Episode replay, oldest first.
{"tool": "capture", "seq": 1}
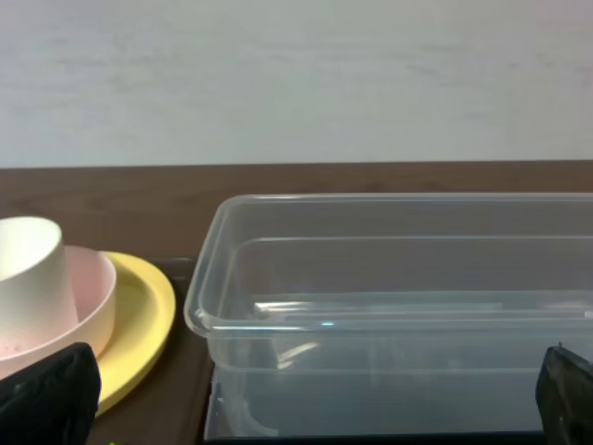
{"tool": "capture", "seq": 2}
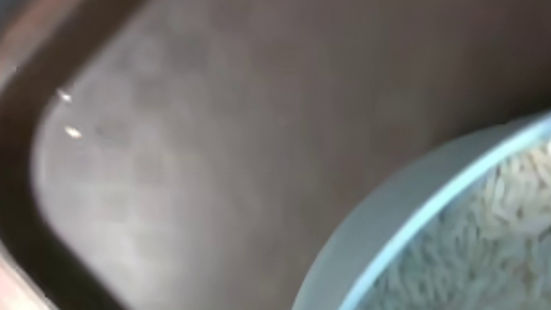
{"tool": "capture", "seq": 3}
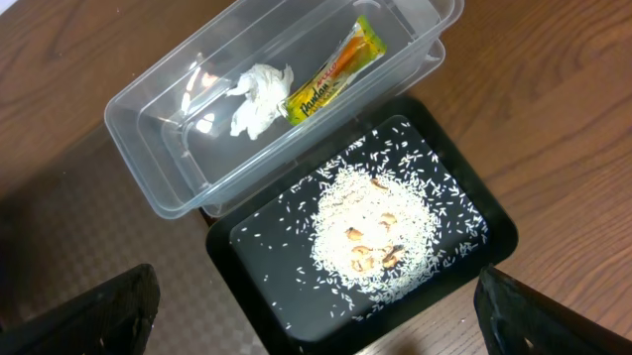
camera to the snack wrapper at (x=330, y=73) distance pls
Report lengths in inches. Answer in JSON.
{"value_in": 13.6}

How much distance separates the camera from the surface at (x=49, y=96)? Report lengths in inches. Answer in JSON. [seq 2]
{"value_in": 7.5}

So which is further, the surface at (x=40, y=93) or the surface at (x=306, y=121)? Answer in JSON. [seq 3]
{"value": "surface at (x=40, y=93)"}

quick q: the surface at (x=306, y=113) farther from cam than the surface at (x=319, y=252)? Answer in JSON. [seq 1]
{"value": true}

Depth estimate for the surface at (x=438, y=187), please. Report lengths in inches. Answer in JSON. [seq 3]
{"value_in": 13.6}

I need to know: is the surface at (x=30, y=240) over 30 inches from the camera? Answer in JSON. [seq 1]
{"value": false}

